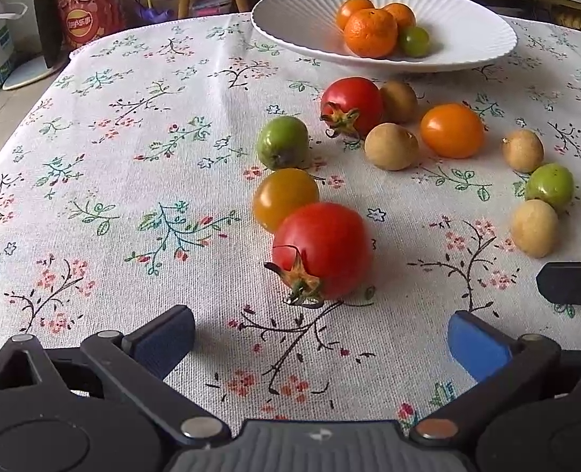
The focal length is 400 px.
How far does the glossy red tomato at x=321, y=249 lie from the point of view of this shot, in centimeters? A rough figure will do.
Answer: 14 cm
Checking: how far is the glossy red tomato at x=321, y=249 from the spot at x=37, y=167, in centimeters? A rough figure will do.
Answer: 21 cm
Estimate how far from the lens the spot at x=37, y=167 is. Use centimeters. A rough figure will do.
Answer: 23 cm
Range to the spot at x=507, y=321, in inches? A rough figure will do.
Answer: 6 in
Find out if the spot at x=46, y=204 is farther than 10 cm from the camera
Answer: yep
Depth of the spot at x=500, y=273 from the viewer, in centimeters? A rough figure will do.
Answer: 16 cm
